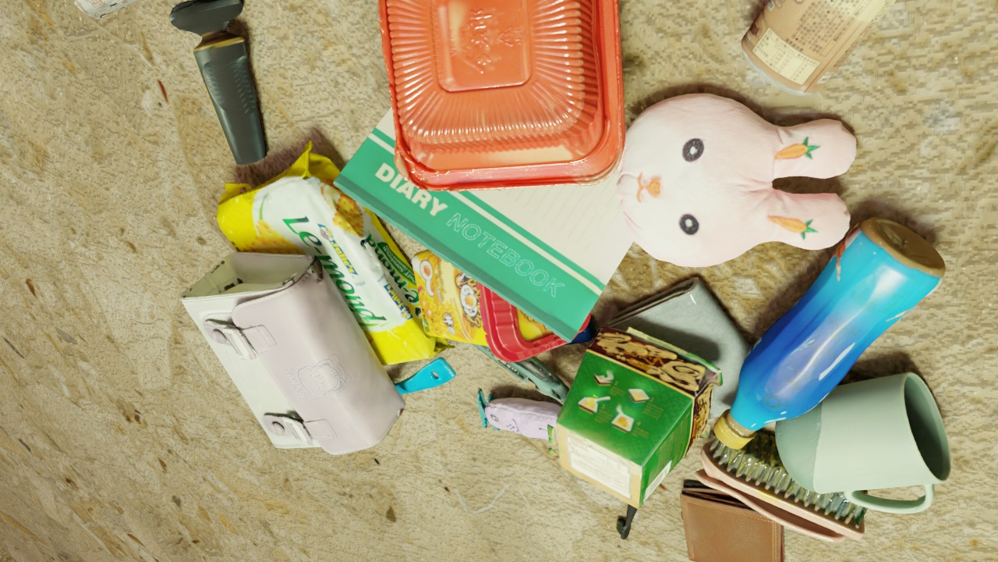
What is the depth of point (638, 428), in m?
0.557
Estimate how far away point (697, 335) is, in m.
0.611
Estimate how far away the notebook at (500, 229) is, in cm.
53.8
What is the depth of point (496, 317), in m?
0.554
